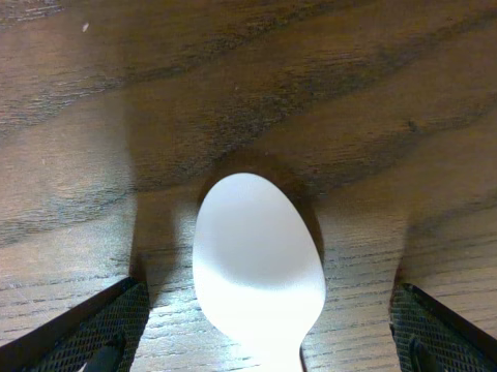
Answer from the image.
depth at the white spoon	3 inches
